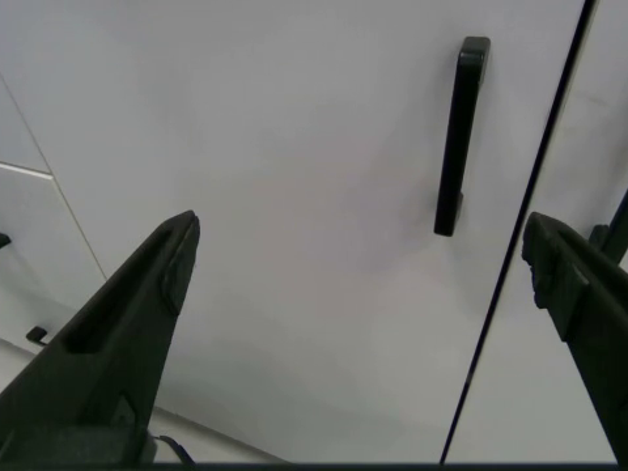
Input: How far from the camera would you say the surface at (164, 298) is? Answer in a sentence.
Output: I'd say 101 millimeters.
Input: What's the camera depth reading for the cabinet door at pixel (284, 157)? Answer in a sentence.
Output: That's 276 millimeters.
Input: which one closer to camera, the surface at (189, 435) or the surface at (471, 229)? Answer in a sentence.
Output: The surface at (471, 229) is closest.
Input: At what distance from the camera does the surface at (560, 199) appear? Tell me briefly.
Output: Somewhere near 219 millimeters.
